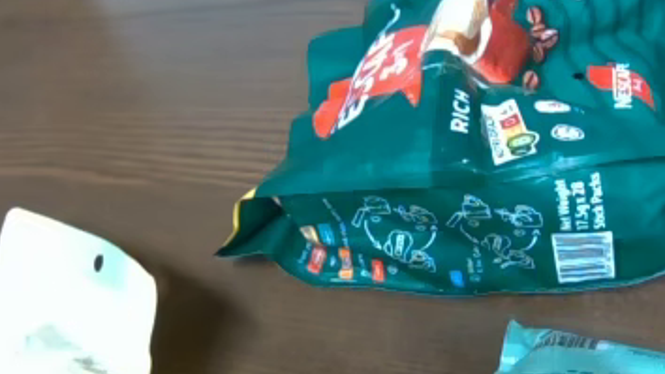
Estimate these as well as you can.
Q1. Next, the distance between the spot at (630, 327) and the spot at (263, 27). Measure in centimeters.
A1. Around 38 cm

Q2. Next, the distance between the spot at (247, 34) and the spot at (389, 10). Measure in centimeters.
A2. Around 18 cm

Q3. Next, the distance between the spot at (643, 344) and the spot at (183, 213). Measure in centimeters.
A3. Around 25 cm

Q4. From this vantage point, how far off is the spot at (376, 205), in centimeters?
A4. Around 25 cm

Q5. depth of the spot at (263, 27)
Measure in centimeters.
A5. Around 52 cm

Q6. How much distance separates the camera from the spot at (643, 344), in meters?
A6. Around 0.24 m

